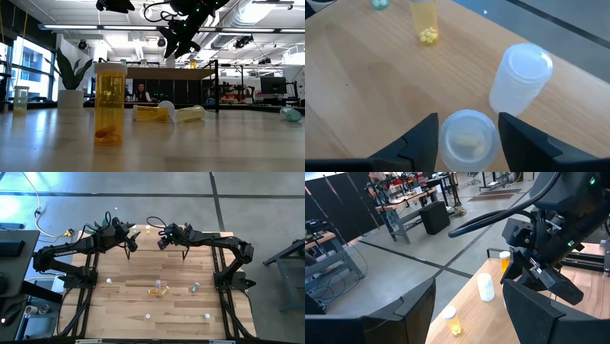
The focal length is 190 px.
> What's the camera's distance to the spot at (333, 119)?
Depth: 16.2 cm.
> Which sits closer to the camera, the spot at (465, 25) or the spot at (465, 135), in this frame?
The spot at (465, 135) is nearer.
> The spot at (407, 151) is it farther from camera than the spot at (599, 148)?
No
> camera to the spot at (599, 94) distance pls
Its depth is about 17.2 cm.
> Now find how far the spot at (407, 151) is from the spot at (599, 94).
Around 18.5 cm.
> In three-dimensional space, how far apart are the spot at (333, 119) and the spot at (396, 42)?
About 9.6 cm.
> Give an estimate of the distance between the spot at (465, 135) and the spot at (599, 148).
~12.7 cm
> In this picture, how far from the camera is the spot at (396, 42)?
Maybe 19.8 cm.
